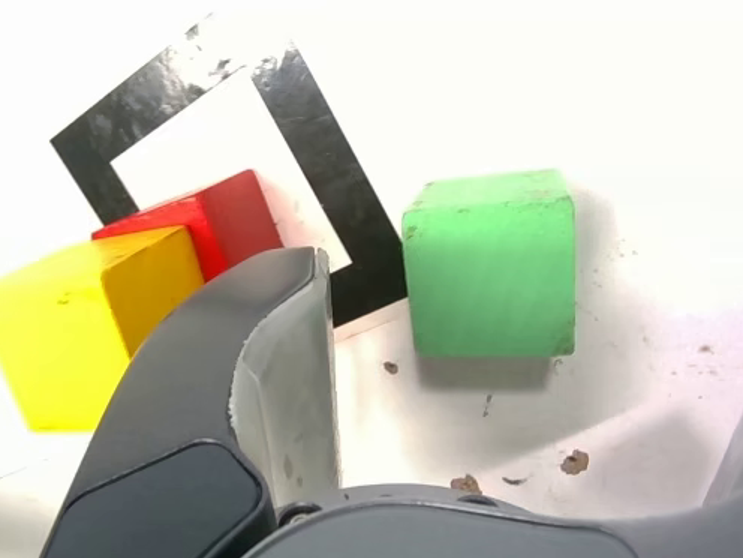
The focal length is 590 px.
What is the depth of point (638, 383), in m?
0.18
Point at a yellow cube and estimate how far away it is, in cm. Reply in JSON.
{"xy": [80, 324], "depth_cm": 13.1}
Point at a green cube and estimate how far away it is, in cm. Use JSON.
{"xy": [492, 263], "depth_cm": 13.8}
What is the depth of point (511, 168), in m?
0.17
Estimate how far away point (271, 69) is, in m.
0.18
